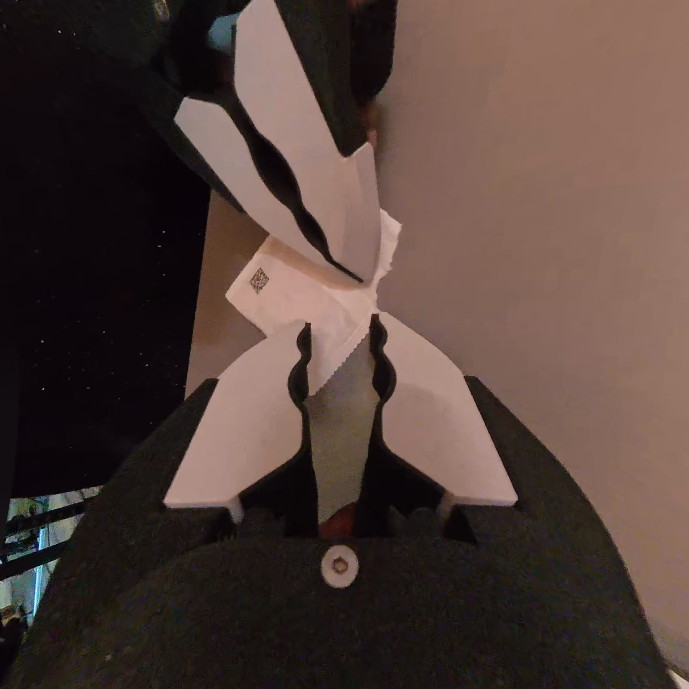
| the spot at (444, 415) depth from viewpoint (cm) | 8.0 |
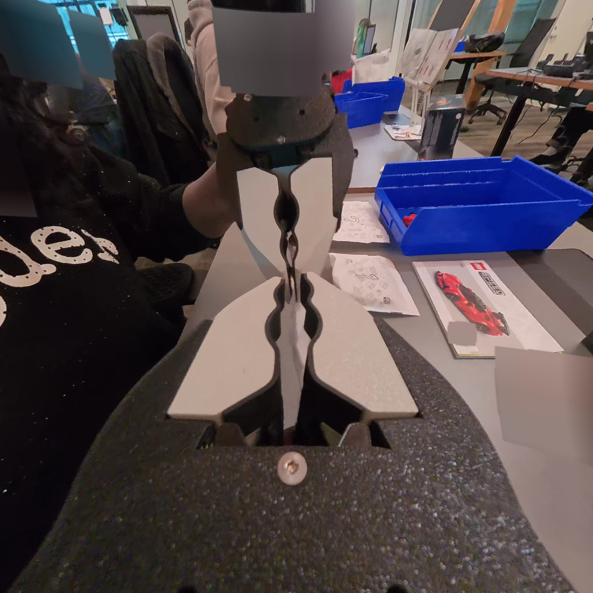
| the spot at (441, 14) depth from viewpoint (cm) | 84.0 |
